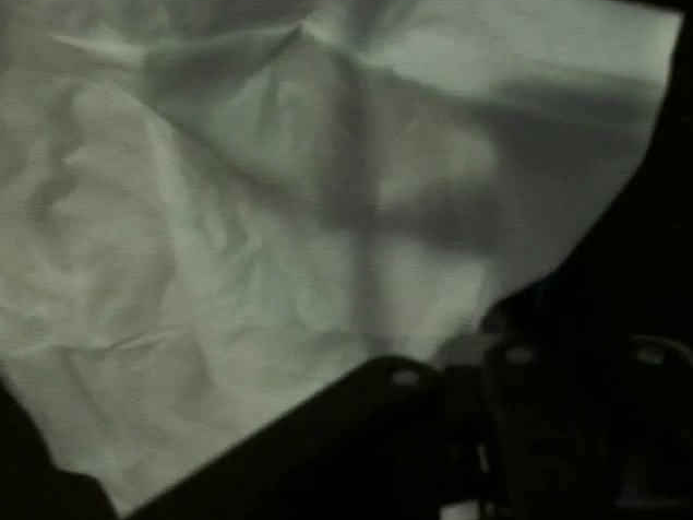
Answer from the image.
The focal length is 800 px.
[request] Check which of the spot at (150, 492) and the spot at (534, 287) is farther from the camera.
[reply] The spot at (150, 492)
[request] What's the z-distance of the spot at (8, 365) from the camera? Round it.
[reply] Approx. 22 cm
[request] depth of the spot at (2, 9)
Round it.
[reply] Approx. 15 cm
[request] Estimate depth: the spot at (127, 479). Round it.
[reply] Approx. 24 cm
